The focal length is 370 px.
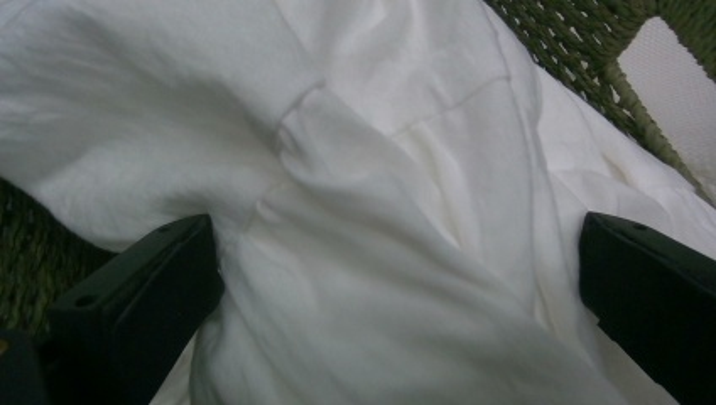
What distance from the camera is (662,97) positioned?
24.4 centimetres

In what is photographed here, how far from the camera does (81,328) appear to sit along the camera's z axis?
2.20 inches

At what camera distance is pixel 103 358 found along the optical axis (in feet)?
0.189

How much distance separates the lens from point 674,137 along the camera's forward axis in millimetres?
230
